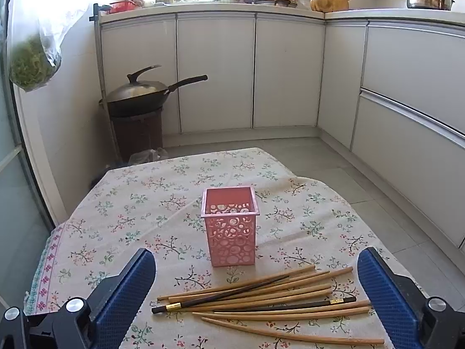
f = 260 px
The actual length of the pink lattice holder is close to 120 mm.
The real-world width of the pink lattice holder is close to 68 mm.
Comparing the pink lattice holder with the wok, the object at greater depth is the wok.
